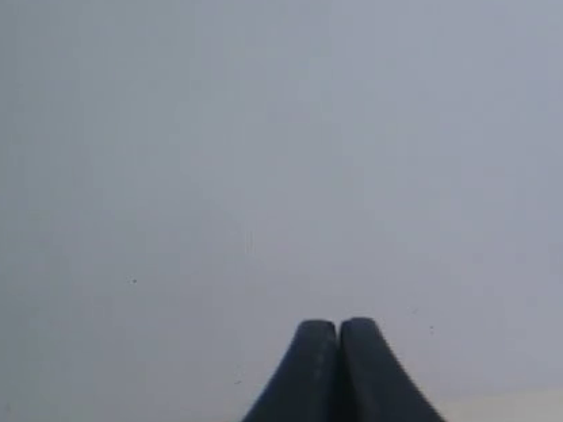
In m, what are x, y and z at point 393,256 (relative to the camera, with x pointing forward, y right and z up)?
(0.684, 0.115, -0.047)

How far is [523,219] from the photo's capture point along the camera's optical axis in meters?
0.665

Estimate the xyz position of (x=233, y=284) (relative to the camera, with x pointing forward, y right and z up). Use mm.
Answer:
(704, -50, -77)

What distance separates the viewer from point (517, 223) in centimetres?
66.6

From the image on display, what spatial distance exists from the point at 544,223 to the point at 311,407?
2.081 ft

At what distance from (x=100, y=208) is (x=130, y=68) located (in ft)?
0.482

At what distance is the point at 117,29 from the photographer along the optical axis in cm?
65.8

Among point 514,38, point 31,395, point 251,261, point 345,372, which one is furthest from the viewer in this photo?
point 31,395

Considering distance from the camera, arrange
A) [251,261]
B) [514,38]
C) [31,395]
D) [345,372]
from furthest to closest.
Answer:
1. [31,395]
2. [251,261]
3. [514,38]
4. [345,372]

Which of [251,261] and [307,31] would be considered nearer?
[307,31]

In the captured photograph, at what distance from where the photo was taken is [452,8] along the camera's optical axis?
0.628 m

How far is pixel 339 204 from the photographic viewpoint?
0.676 m

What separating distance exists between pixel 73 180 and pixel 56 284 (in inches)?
4.46

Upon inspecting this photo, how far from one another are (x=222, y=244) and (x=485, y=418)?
0.316 m

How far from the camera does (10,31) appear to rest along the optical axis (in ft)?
2.192

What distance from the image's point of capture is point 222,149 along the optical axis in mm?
674

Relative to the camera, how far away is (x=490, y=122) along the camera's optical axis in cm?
64.7

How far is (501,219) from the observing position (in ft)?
2.187

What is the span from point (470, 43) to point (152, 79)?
12.35 inches

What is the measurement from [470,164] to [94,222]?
0.388 meters

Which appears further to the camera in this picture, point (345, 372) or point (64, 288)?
point (64, 288)

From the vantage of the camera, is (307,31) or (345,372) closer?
(345,372)

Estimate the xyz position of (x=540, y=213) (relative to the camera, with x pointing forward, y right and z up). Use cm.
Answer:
(66.2, 26.2, -0.2)
